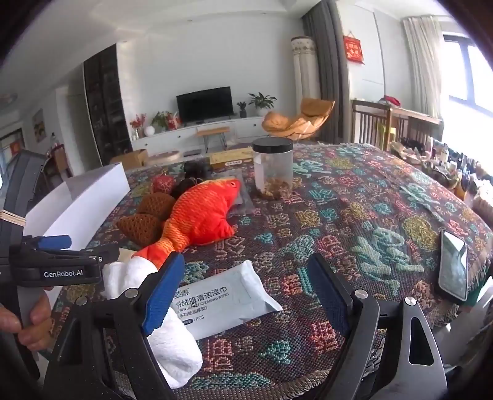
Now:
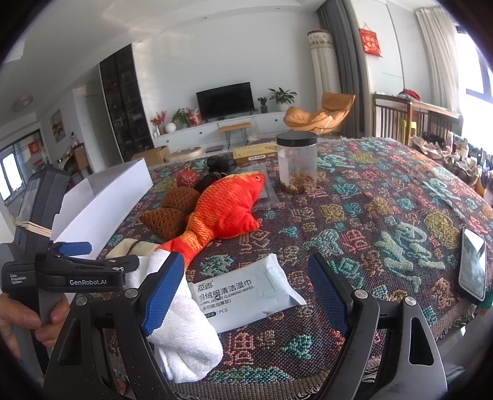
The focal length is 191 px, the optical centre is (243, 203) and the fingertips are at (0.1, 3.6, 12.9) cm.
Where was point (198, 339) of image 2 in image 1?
[178, 347]
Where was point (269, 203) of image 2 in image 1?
[244, 209]
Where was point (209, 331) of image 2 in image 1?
[188, 338]
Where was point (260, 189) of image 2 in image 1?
[235, 195]
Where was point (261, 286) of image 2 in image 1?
[237, 293]
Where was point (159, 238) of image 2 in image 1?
[135, 244]
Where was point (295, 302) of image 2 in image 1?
[272, 308]
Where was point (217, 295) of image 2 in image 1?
[194, 302]
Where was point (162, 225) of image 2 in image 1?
[138, 231]
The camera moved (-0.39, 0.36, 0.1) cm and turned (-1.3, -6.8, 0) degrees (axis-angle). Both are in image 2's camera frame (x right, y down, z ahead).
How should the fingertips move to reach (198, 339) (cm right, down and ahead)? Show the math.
Same point in image 1: (178, 347)
Lens distortion: too large to triangulate
Depth: about 12.2 cm
Right of the camera: about -3.6 cm
Down from the camera: about 11.0 cm
Offset = (right, down, depth) - fingertips = (-3.6, 11.0, 12.2) - (0.1, 3.6, 12.9) = (-3.7, 7.4, -0.7) cm
If I closed now, would that point be between the fingertips? no
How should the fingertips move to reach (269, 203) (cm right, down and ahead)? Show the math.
Same point in image 1: (244, 209)
Lens distortion: small
With the camera's turn undone = (244, 209) rotated by (1.3, 6.8, 0) degrees = (267, 205)
Shift in x = 267 - 269 = -2 px, too small to triangulate
Depth: about 36.2 cm
Right of the camera = (x - centre x) * depth / focal length = (269 - 243) * 36.2 / 191 = 4.9 cm
Down from the camera = (y - centre y) * depth / focal length = (203 - 203) * 36.2 / 191 = 0.0 cm
Offset = (right, down, depth) - fingertips = (4.9, 0.0, 36.2) - (0.1, 3.6, 12.9) = (4.8, -3.6, 23.3) cm
If I closed now, would that point be between the fingertips? no
